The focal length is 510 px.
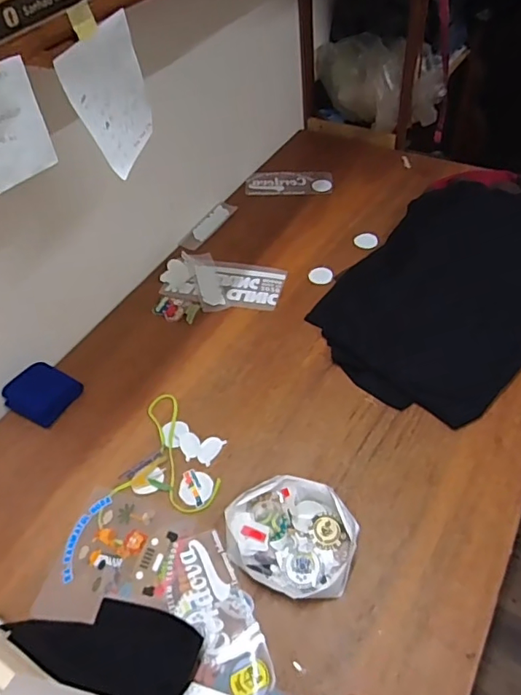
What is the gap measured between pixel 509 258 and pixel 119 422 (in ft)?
2.701

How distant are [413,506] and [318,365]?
32.1cm

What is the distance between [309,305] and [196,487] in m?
0.463

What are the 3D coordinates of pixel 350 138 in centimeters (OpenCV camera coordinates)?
(28.7, -66.2, 159.7)

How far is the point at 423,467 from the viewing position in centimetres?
86.9

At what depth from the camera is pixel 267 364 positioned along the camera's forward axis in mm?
1039

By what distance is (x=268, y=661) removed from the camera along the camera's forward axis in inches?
27.83

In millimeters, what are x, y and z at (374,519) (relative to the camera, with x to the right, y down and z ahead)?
(183, 276, 825)

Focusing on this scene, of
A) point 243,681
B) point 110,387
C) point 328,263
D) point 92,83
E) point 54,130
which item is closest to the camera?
point 92,83

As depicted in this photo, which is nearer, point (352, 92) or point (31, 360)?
point (31, 360)

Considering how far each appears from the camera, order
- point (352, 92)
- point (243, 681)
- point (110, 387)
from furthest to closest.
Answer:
point (352, 92) → point (110, 387) → point (243, 681)

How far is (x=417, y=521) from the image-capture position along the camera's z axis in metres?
0.818

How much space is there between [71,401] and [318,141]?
3.624 ft

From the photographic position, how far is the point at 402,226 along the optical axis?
1.183m

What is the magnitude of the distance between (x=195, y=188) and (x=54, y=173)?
435 millimetres

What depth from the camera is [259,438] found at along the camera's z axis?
93.2cm

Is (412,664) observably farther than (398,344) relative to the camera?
No

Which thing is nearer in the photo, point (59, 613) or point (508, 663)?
point (59, 613)

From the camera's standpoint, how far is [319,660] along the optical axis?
0.710 m

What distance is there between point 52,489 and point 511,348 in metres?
0.872

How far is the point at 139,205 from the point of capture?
1156 mm

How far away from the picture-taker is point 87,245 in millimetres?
1062

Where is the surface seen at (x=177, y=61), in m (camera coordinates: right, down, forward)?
(-0.185, -0.637, 1.119)
